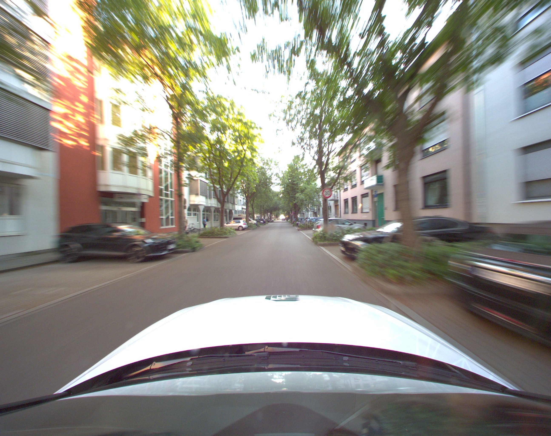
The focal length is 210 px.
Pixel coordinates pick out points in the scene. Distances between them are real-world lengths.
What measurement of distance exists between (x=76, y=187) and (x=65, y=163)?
1.33m

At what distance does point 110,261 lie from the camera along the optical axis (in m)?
8.28

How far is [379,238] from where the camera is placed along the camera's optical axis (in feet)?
21.4

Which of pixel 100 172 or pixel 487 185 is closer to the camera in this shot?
pixel 487 185

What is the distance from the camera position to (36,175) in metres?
8.41

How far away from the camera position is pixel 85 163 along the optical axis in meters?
12.0

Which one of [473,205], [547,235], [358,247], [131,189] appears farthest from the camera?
[131,189]

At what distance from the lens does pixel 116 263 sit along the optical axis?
7.83m

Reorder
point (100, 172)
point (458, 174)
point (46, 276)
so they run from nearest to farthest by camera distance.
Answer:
point (46, 276) < point (458, 174) < point (100, 172)

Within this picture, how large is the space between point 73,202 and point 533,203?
2041 centimetres

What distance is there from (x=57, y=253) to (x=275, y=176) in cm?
2419

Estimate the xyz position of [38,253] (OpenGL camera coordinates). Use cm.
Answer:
(-1095, -164, -936)

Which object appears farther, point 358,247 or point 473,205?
point 473,205

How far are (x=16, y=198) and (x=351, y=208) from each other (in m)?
26.8

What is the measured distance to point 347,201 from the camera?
27.6m

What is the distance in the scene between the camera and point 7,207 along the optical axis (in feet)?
32.4

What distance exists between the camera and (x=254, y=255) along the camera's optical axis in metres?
8.60

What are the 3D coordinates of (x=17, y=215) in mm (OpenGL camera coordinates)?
(-11119, 34, -8755)

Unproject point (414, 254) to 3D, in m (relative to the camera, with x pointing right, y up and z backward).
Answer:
(2.95, -0.80, -4.50)

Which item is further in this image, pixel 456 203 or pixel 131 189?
pixel 131 189

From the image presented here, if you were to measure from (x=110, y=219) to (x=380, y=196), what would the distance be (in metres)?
23.3

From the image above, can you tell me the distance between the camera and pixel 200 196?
25570mm

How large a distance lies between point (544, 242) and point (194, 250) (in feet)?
36.7
